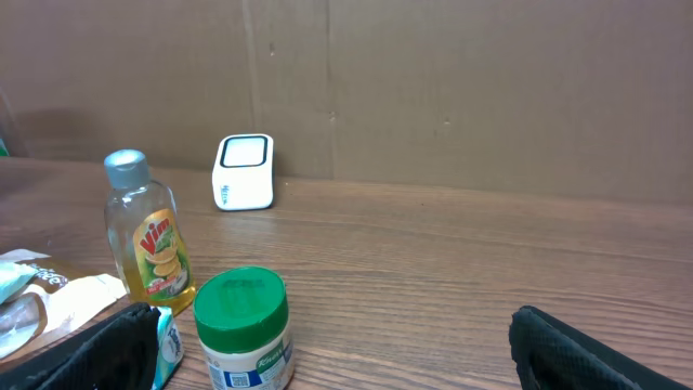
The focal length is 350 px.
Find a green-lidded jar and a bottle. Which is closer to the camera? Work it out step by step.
Green-lidded jar: at (242, 303), depth ≈ 24.7 cm
Bottle: at (145, 239), depth ≈ 30.6 cm
Compare the depths: 24.7 < 30.6
Closer: green-lidded jar
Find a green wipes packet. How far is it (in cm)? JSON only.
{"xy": [169, 358], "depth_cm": 28.1}
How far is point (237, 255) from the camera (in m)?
0.440
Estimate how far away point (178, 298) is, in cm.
34.6
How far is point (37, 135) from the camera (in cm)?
80.5
